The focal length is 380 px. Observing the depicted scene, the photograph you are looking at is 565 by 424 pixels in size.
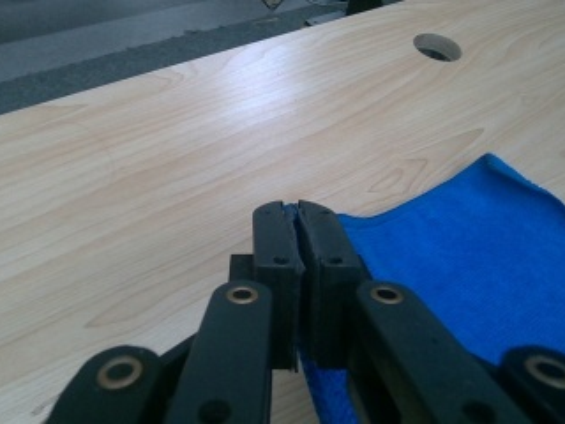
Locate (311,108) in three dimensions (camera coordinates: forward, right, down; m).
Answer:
(0.316, 0.023, -0.084)

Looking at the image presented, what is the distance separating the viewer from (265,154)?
10.95 inches

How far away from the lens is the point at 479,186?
0.28m

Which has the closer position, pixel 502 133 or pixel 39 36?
pixel 502 133

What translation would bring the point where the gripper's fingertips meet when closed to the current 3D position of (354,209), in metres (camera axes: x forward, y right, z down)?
(0.148, 0.047, -0.009)

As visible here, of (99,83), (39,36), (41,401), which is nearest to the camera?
(41,401)

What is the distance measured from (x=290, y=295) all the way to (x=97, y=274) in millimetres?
163

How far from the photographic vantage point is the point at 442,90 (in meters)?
0.36

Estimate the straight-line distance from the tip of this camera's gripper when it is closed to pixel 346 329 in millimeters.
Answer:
38

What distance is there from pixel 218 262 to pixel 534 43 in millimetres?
426

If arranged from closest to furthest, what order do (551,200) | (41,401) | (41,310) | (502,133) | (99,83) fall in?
(41,401)
(41,310)
(551,200)
(502,133)
(99,83)

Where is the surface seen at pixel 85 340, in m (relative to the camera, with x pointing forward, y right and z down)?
(0.186, -0.100, 0.065)

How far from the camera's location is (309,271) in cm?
9.0

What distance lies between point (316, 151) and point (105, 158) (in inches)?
5.95

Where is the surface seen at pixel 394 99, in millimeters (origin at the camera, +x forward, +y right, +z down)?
(338, 96, -96)

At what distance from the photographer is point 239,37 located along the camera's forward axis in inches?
55.80

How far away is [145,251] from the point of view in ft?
0.72

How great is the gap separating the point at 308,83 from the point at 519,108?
0.626 feet

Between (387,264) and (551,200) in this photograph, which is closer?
(387,264)

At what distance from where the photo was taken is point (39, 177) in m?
0.24

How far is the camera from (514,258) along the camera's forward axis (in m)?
0.25

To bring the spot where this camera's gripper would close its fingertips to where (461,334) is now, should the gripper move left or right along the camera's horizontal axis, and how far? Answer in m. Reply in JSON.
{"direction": "right", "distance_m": 0.098}

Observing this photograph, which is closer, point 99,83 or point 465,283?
point 465,283

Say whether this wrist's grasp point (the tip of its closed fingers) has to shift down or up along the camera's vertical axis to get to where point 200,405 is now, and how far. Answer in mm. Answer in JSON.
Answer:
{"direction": "down", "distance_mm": 17}

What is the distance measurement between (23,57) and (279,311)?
1.48 meters

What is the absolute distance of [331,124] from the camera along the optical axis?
0.31 metres

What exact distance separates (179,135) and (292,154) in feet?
0.28
